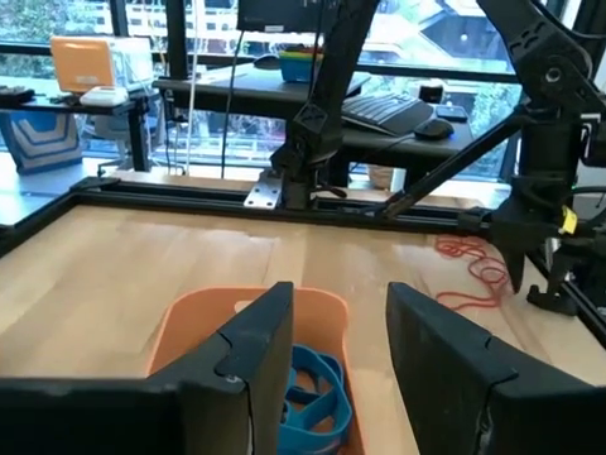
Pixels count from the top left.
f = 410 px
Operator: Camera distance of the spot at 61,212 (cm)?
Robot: Around 62.1 centimetres.
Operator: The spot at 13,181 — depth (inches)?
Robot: Close to 115.1 inches.
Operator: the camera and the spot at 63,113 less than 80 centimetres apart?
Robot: No
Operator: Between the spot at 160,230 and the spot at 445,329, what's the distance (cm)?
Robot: Best guess: 57.0 centimetres.
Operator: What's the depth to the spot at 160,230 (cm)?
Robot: I'd say 59.7 centimetres.
